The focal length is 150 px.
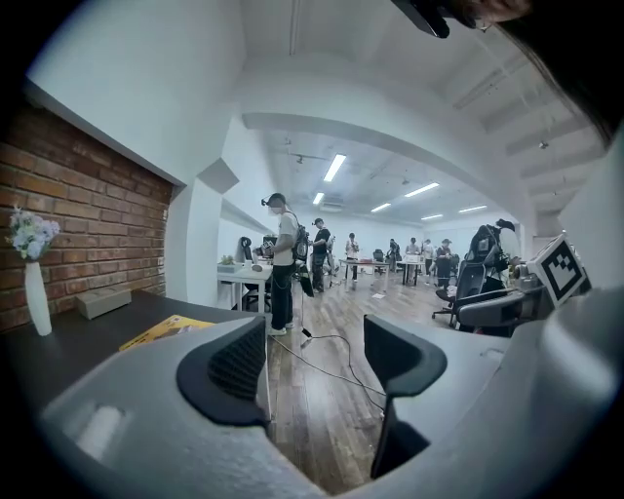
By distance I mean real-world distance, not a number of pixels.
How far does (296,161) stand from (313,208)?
81.76 inches

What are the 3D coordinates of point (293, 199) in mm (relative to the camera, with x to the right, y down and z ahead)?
(-722, -1613, 4841)

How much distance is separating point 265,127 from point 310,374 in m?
2.222

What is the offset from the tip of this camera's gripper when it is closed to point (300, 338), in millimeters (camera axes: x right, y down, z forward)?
(-176, 1024, 1435)

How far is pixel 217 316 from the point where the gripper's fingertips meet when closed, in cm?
62.9

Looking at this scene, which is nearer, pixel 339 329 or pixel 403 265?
pixel 339 329

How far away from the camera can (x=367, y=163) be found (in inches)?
118.85

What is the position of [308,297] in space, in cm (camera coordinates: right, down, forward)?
(-13.7, 107.0, 295.9)

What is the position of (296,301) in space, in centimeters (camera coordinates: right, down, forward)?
(-34.6, 104.7, 267.1)

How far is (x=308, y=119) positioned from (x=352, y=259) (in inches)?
141.25

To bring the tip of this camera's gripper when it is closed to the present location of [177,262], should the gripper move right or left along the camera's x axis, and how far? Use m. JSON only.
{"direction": "left", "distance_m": 0.900}

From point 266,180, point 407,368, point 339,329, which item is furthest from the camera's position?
point 266,180

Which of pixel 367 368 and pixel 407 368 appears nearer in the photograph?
pixel 407 368

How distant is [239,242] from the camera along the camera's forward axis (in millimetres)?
2237

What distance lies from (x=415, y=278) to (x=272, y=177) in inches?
201.49

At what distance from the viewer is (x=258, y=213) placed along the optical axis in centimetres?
268.8

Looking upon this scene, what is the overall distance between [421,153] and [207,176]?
198.0cm

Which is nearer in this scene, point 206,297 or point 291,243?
point 206,297

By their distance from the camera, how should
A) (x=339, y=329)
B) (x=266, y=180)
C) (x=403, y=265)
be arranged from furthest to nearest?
1. (x=403, y=265)
2. (x=266, y=180)
3. (x=339, y=329)

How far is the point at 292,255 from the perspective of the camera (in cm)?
155.8

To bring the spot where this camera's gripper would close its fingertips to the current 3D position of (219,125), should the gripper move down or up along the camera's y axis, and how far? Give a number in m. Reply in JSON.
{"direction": "up", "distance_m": 0.925}

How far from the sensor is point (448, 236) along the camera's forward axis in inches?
158.03

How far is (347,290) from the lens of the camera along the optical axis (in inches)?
139.74

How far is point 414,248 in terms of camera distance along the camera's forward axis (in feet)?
13.623

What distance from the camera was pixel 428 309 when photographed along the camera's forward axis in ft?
7.521

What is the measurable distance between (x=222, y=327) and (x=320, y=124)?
1.496 m

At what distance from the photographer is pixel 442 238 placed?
416.5 cm
